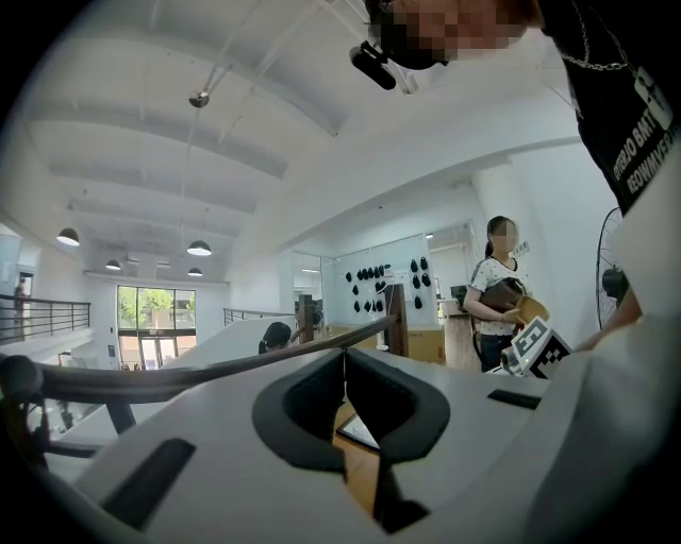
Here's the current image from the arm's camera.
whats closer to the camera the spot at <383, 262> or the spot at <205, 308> Closer: the spot at <383, 262>
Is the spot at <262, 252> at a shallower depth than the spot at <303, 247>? yes
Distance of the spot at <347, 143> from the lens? I'd estimate 1.78 m.
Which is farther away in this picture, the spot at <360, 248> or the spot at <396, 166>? The spot at <360, 248> is the farther one.
